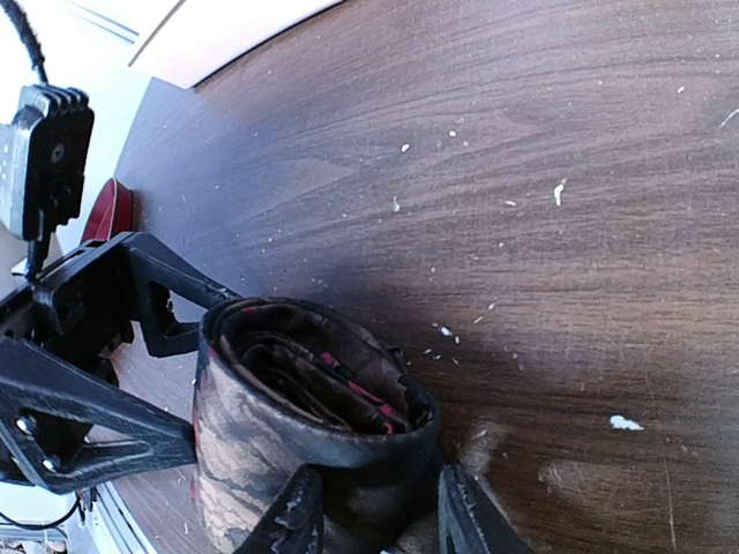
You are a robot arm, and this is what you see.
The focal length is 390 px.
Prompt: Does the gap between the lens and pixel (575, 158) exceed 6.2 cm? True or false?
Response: True.

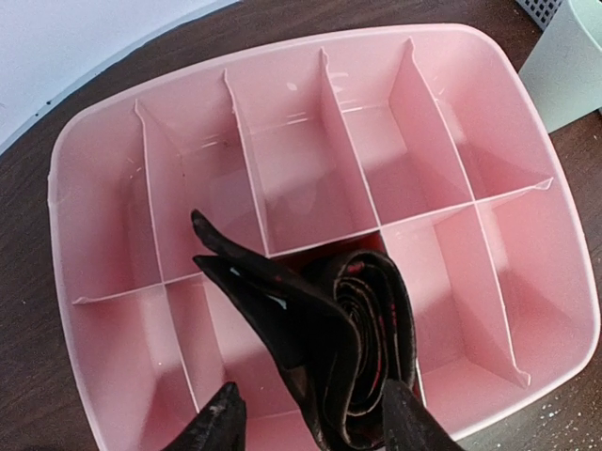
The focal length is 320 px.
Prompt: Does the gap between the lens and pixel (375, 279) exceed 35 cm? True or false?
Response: False.

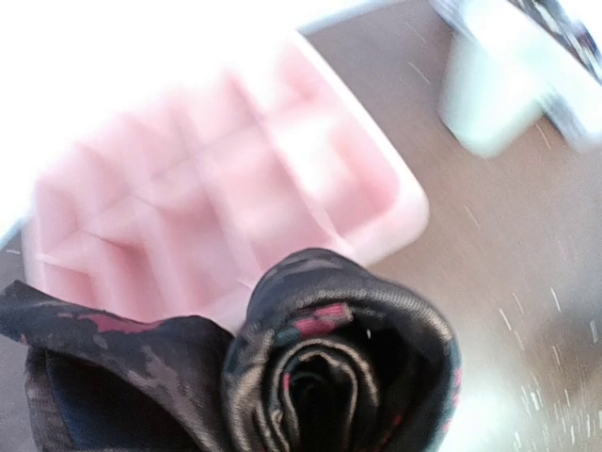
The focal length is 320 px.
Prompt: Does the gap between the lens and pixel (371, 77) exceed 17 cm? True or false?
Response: True.

